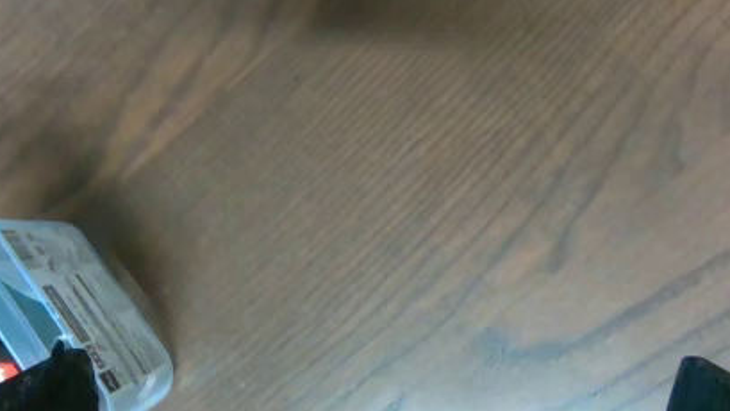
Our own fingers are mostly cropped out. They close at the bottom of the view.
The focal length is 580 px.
- the container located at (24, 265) lateral side vs the fingertips: left
- the container ahead of fingertips along the gripper's pointing direction: 0.135 m
